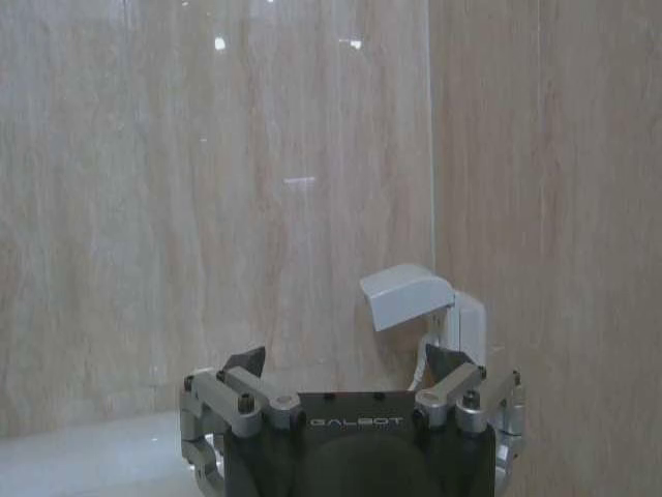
* **measured depth of the surface at (253, 184):** 0.514 m
* **Euclidean distance the surface at (361, 258) to the surface at (172, 387):** 0.333 m
* **depth of the surface at (361, 258):** 0.533 m
* **true distance the surface at (81, 467) to the surface at (80, 56):** 0.423 m
* **depth to the surface at (202, 101):** 0.504 m
* **camera depth of the surface at (81, 467):** 0.386 m
* **camera-to-surface at (80, 56) distance:** 0.481 m
* **the surface at (172, 387) depth from viewpoint:** 0.518 m
